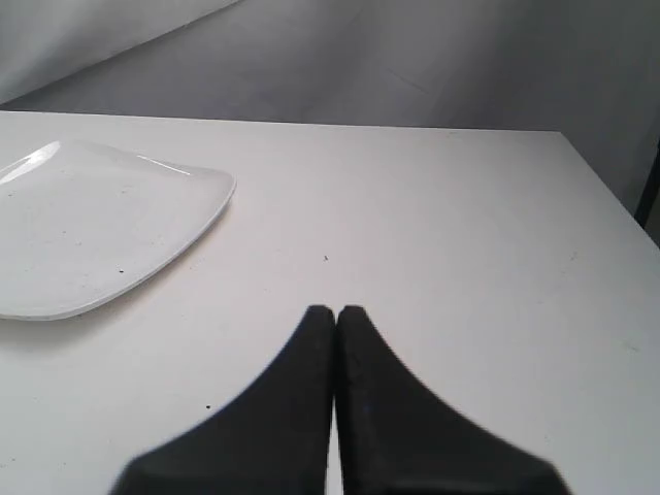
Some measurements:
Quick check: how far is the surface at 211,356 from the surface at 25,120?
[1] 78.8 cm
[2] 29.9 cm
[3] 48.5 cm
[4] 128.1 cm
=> 3
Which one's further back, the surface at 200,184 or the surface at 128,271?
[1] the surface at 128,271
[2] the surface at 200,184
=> 2
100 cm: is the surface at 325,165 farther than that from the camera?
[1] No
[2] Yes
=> 1
